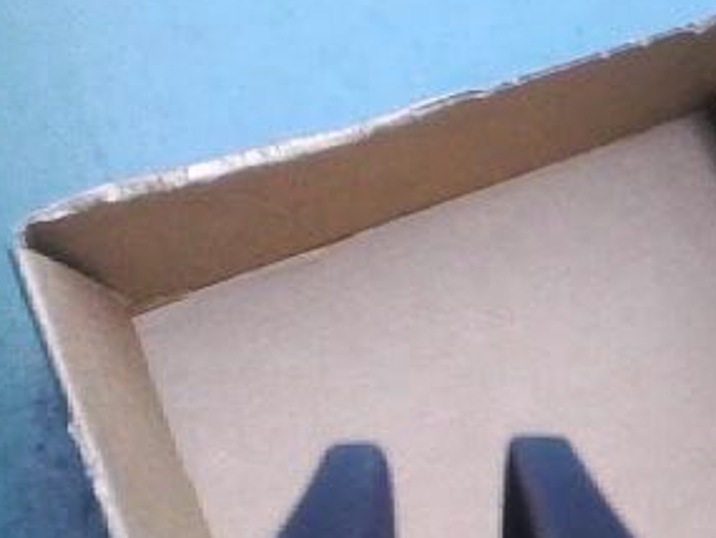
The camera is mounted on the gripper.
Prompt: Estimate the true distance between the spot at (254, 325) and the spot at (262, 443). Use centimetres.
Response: about 3.8 centimetres

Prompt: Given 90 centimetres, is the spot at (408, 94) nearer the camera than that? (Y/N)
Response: Y

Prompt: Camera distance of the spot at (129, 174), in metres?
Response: about 0.411 metres

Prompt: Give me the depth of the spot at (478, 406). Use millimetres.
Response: about 405 millimetres

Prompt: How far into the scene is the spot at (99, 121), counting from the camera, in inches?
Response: about 16.3 inches

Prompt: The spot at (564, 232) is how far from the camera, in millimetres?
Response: about 422 millimetres

